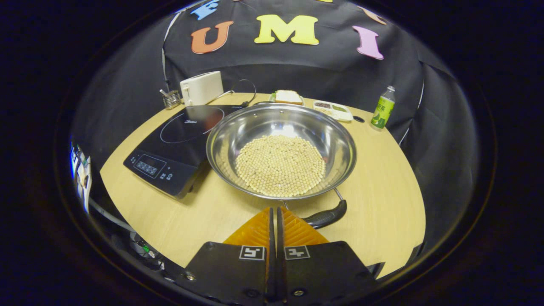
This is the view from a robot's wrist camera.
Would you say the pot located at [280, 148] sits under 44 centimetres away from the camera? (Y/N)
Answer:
Y
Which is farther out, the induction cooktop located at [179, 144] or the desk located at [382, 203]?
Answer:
induction cooktop
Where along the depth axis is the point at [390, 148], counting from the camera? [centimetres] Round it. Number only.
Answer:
33
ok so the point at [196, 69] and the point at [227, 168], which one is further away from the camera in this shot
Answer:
point at [196, 69]
